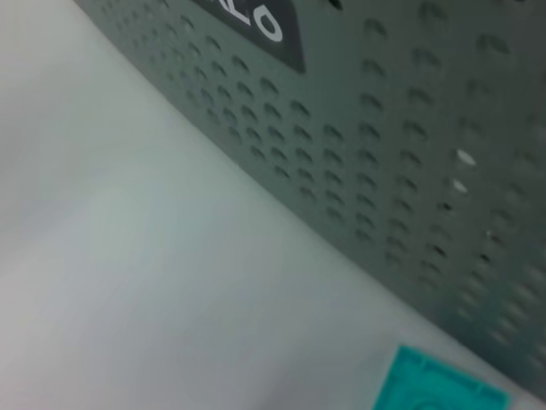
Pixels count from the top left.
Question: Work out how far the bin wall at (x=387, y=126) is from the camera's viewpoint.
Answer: 0.135 m.

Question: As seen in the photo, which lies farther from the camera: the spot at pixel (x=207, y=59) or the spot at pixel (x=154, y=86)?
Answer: The spot at pixel (x=154, y=86).

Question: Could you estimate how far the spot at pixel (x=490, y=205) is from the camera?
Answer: 0.130 m.

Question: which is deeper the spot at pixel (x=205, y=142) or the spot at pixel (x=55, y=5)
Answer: The spot at pixel (x=55, y=5).

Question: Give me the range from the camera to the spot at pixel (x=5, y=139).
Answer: 0.263 m.

